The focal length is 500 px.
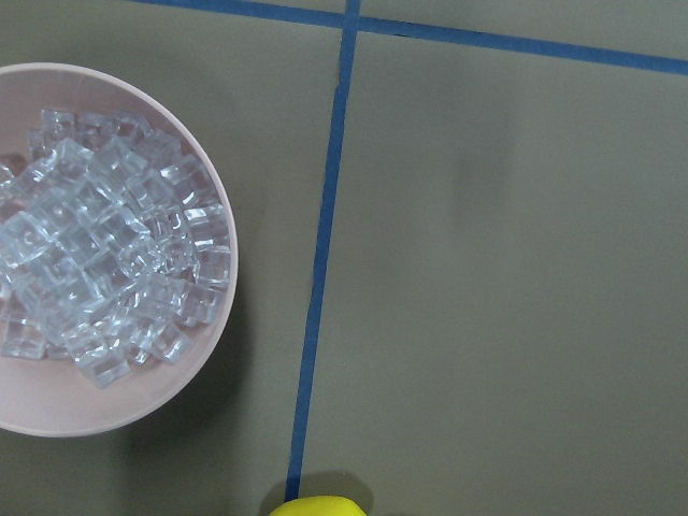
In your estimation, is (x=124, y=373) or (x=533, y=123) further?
(x=533, y=123)

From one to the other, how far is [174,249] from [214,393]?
12.3 centimetres

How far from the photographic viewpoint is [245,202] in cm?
36.1

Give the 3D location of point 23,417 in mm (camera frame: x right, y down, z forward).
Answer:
(-187, 94, 287)

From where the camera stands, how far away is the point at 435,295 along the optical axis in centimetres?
36.9

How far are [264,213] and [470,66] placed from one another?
0.181 metres

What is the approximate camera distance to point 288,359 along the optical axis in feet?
1.218

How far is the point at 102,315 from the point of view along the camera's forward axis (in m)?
0.313

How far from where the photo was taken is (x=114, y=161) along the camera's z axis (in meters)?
0.304

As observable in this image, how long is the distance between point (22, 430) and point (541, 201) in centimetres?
36.3

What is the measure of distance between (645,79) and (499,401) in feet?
0.848

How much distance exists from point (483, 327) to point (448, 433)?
0.086 metres

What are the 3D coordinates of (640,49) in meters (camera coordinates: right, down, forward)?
(0.212, -0.148, 0.355)

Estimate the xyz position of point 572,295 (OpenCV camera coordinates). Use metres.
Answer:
(0.169, 0.029, 0.370)

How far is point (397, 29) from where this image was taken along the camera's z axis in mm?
352

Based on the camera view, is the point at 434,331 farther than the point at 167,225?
Yes

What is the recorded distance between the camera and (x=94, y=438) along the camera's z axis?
0.376 m

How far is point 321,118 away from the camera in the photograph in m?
0.357

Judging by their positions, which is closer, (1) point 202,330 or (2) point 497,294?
(1) point 202,330

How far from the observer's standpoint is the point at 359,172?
36.0 cm

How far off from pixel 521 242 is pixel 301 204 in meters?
0.164
